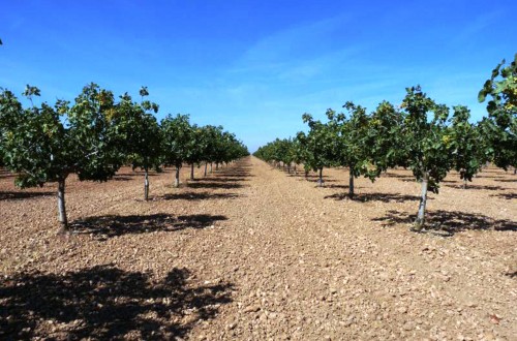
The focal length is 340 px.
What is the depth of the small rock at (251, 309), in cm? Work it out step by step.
Edges: (243, 311), (260, 307)
Real size ≈ 37.6 cm
Apparent size = √((260 − 243)² + (311 − 307)²) = 17 px
Depth = focal length × real size ÷ apparent size = 340 × 37.6 ÷ 17 = 752.0 cm
